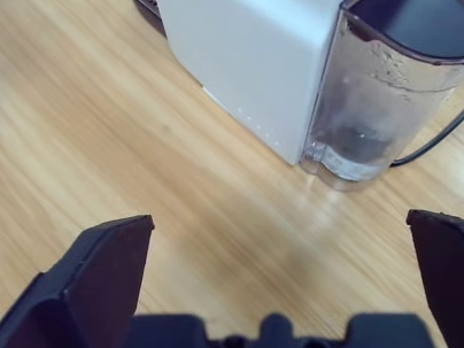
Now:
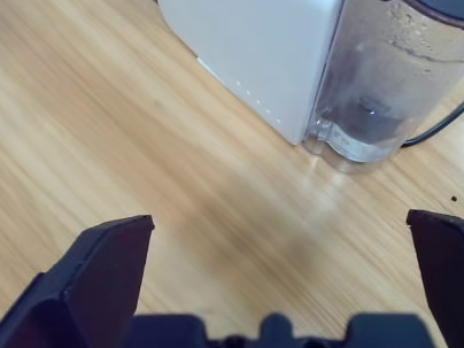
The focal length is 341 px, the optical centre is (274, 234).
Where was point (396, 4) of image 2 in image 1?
[376, 44]
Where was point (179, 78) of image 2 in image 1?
[186, 105]
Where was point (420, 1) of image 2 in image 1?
[396, 42]
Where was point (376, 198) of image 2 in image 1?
[368, 213]
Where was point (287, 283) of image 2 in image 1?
[286, 293]
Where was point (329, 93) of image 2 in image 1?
[322, 119]
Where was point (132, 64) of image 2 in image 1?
[142, 93]
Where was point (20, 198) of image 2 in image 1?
[36, 215]
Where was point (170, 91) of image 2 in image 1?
[177, 117]
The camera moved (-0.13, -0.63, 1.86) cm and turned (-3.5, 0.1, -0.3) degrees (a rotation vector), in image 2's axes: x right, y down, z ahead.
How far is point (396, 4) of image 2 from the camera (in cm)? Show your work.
Match in image 1: (376, 44)
Lens distortion: small
Corrected for the turn = (376, 44) rotated by (3.5, -0.1, 0.3) degrees = (380, 16)
Parallax in x = 380 − 396 = -16 px
Pixels from centre = 380 − 274 = 106 px
Depth = (focal length × move right − pixels from centre × move ahead) / parallax = (341 × (-0.13) − 106 × 1.86) / (-16) = (-44.33 − 197.16) / (-16) = -241.49 / (-16) = 15.1 cm
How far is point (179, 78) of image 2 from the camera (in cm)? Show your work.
Match in image 1: (186, 105)
Lens distortion: small
Corrected for the turn = (186, 105) rotated by (3.5, -0.1, 0.3) degrees = (184, 80)
Parallax in x = 184 − 179 = 5 px, too small to triangulate
Depth ≈ 31.1 cm
